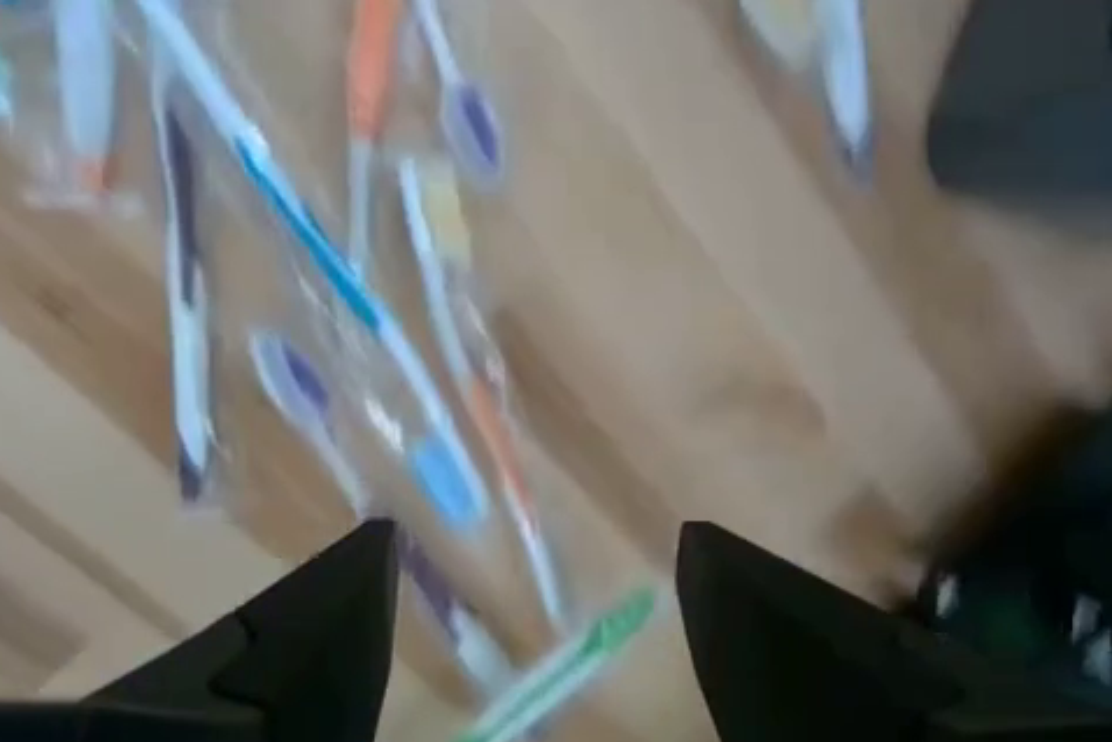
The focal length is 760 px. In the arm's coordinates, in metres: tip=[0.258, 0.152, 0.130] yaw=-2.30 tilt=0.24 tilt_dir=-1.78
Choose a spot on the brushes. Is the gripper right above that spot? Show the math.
Brushes: pixel (336, 266)
Going straight down, the gripper lands at: (410, 378)
Gap right in the picture ≈ -0.022 m
Gap up in the picture ≈ 0.035 m
Picture right, in the arm's axes = (cos(yaw), sin(yaw)) = (cos(-2.30), sin(-2.30)) = (-0.666, -0.746)
Picture up, in the arm's axes = (-sin(yaw), cos(yaw)) = (0.746, -0.666)
Move = gap right × picture right + gap up × picture up = -0.022 × (-0.666, -0.746) + 0.035 × (0.746, -0.666) = (0.041, -0.007) m
New position = tip + move = (0.258, 0.152) + (0.041, -0.007) = (0.299, 0.145) m
Length of the move = √(0.041² + (-0.007)²) = 0.042 m
Lined up (within 0.02 m)? 0.042 ≥ 0.02, so no
